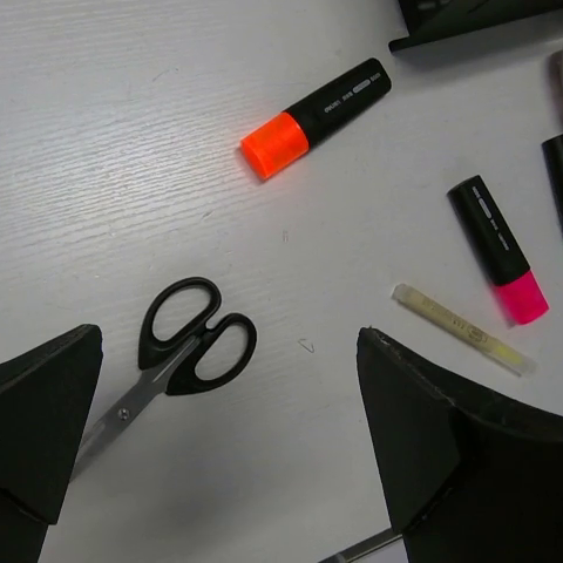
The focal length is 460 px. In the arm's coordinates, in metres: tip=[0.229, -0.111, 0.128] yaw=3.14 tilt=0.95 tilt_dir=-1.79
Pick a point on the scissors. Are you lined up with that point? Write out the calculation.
Scissors: at (167, 363)
Going straight down, the gripper lands at: (178, 321)
Error right in the image ~ -0.007 m
Error up in the image ~ -0.023 m
Image right, in the arm's axes = (cos(yaw), sin(yaw)) = (cos(3.14), sin(3.14)) = (-1.000, 0.002)
Image up, in the arm's axes = (-sin(yaw), cos(yaw)) = (-0.002, -1.000)
Move = error right * image right + error up * image up = -0.007 * (-1.000, 0.002) + (-0.023) * (-0.002, -1.000) = (0.007, 0.023) m
Goal = tip + move = (0.229, -0.111) + (0.007, 0.023) = (0.236, -0.088) m
Length of the move = sqrt(0.007**2 + 0.023**2) = 0.024 m
Lined up (within 0.02 m)? 0.024 >= 0.02, so no
